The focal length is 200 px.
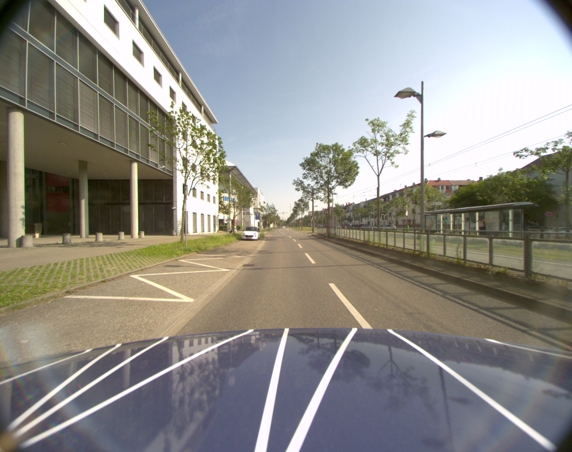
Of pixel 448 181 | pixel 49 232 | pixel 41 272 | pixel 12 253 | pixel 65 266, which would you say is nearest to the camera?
pixel 41 272

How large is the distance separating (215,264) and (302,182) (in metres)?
19.4

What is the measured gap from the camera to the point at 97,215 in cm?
2535

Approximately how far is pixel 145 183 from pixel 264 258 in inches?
917

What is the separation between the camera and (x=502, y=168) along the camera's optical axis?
25.6 m

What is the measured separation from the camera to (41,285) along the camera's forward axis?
196 inches

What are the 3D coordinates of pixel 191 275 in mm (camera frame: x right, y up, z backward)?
(-3281, -1640, -6920)

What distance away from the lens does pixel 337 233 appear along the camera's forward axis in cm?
1905

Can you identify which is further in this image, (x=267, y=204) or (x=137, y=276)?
(x=267, y=204)

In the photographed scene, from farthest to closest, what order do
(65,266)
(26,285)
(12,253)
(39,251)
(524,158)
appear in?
1. (524,158)
2. (39,251)
3. (12,253)
4. (65,266)
5. (26,285)

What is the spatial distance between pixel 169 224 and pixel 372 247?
24.3 m

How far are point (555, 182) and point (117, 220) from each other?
67770 mm

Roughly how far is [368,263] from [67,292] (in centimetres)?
930

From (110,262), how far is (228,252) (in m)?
5.86

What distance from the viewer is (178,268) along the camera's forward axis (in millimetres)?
8048

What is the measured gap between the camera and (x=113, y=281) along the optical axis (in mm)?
5719

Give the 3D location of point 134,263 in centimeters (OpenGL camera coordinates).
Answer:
(-603, -140, -794)

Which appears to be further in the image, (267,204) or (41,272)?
(267,204)

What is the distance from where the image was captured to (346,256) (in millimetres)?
10421

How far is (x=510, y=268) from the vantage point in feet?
18.4

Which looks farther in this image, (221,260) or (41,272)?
(221,260)

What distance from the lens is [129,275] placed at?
6370mm

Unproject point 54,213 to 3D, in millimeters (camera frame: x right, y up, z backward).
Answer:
(-29253, 1893, -25248)
